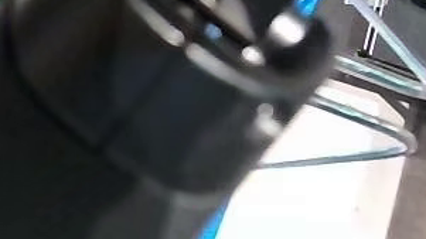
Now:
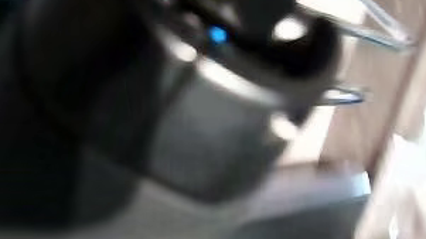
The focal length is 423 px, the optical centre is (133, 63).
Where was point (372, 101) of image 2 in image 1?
out of view
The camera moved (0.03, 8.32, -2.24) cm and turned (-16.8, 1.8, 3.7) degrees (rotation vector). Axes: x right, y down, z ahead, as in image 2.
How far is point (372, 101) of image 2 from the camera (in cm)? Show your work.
In image 1: out of view, so can't triangulate
Depth ≈ 90.6 cm
